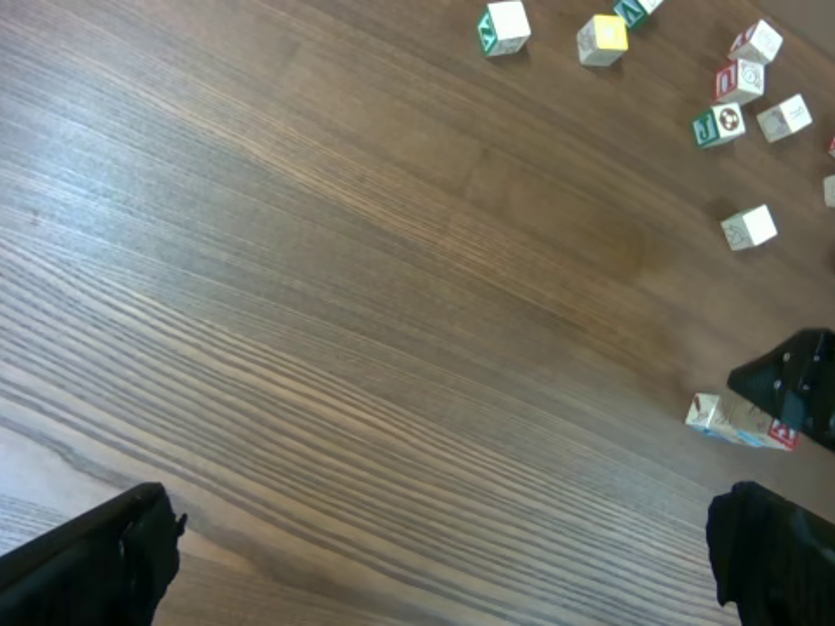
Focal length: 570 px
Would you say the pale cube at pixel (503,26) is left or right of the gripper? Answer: right
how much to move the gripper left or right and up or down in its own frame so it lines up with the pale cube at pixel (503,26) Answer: 42 millimeters right, 81 millimeters up
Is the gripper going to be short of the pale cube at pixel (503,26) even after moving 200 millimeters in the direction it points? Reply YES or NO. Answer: YES
